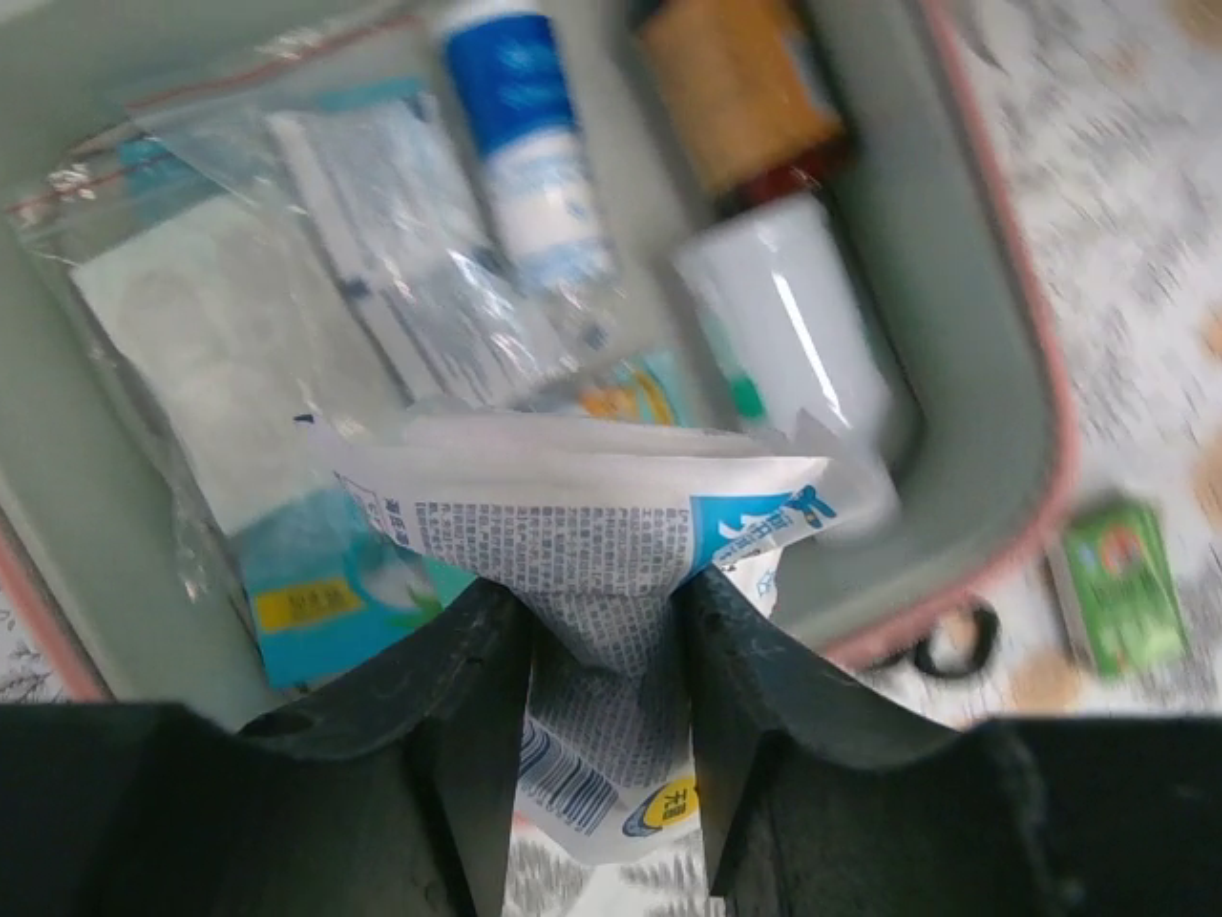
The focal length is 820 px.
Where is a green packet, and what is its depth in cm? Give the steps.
Position in the image: (1110, 564)
Opposite edges: (1096, 511), (1137, 672)
Apparent size = √((1137 − 1096)² + (672 − 511)²) = 166 px
Physical size ≈ 6.1 cm
Distance from the camera = focal length × physical size ÷ apparent size = 820 × 6.1 ÷ 166 = 30.1 cm
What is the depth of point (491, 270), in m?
0.248
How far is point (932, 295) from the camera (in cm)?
23.4
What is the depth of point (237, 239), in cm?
24.3
